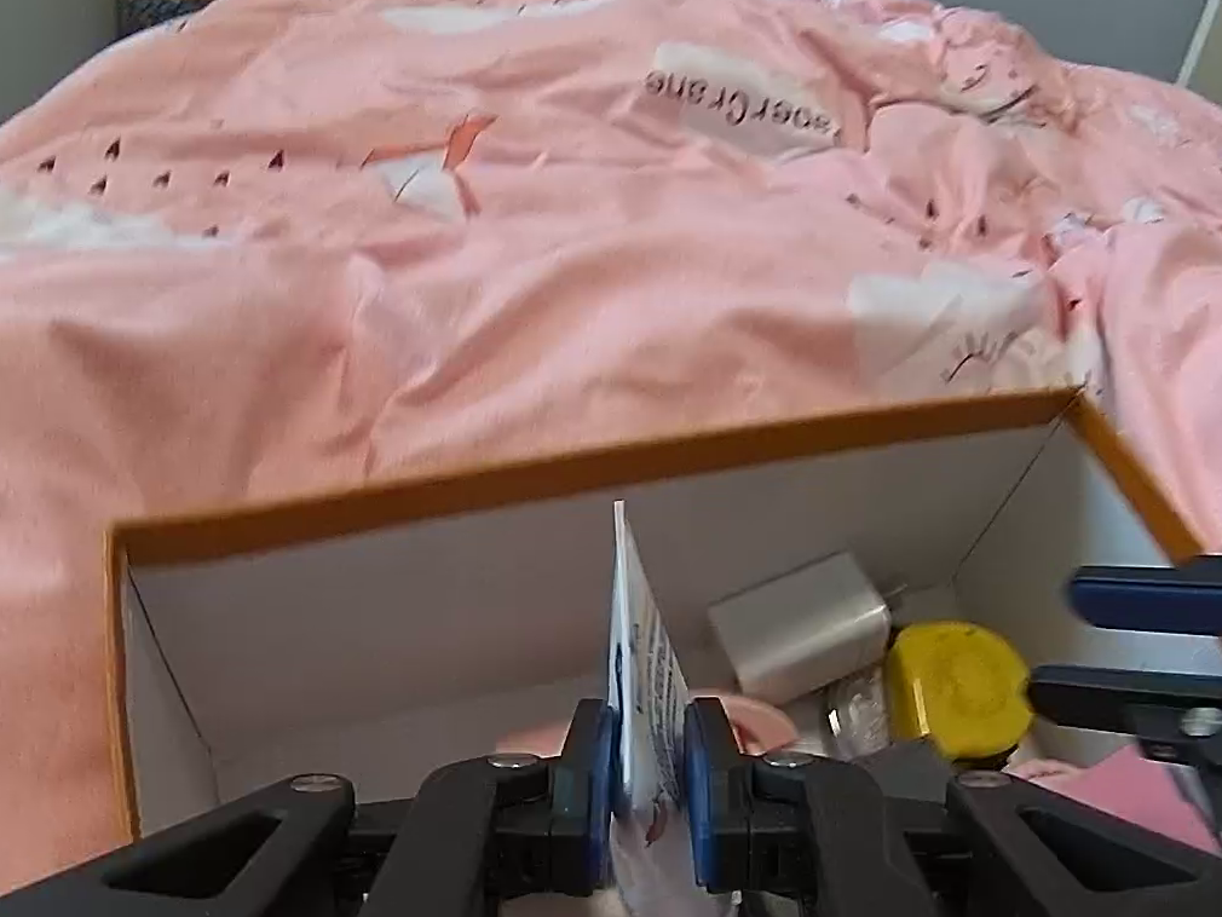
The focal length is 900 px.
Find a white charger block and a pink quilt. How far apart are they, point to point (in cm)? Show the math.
White charger block: pixel (816, 624), depth ≈ 29.0 cm
Pink quilt: pixel (479, 182), depth ≈ 49.9 cm
Gap in the image plane ≈ 27.7 cm
Depth gap = 49.9 − 29.0 = 20.9 cm
Distance = √(gap in the image plane² + depth gap²) = √(27.7² + 20.9²) = 34.7 cm
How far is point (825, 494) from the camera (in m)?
0.266
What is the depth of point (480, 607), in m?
0.241
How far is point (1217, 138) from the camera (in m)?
1.090
